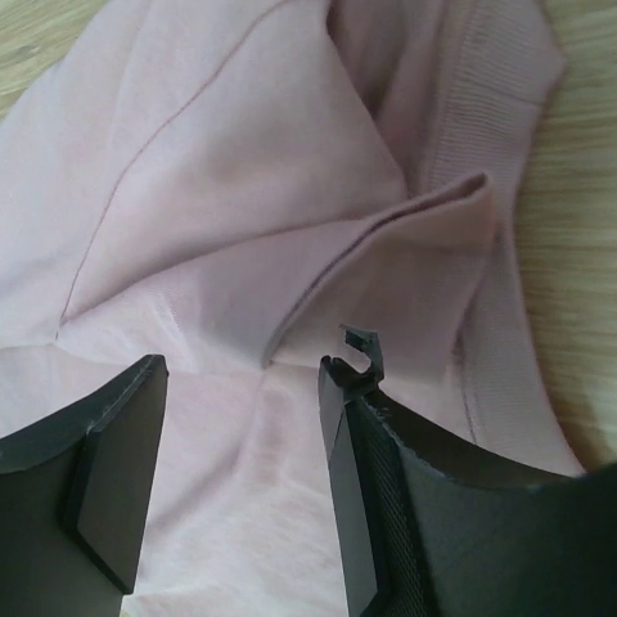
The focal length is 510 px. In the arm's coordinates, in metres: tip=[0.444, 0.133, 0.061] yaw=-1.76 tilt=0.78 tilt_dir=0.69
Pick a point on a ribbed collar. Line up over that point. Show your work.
Ribbed collar: at (480, 143)
Where the gripper would land: (262, 354)
Error right in the image ~ 0.046 m
Error up in the image ~ 0.064 m
Image right, in the arm's axes = (cos(yaw), sin(yaw)) = (cos(-1.76), sin(-1.76)) = (-0.188, -0.982)
Image up, in the arm's axes = (-sin(yaw), cos(yaw)) = (0.982, -0.188)
Move = error right * image right + error up * image up = 0.046 * (-0.188, -0.982) + 0.064 * (0.982, -0.188) = (0.054, -0.057) m
Goal = tip + move = (0.444, 0.133) + (0.054, -0.057) = (0.498, 0.076) m
Distance to move = sqrt(0.054**2 + (-0.057)**2) = 0.079 m
Lined up before the move (within 0.02 m)? 0.079 >= 0.02, so no
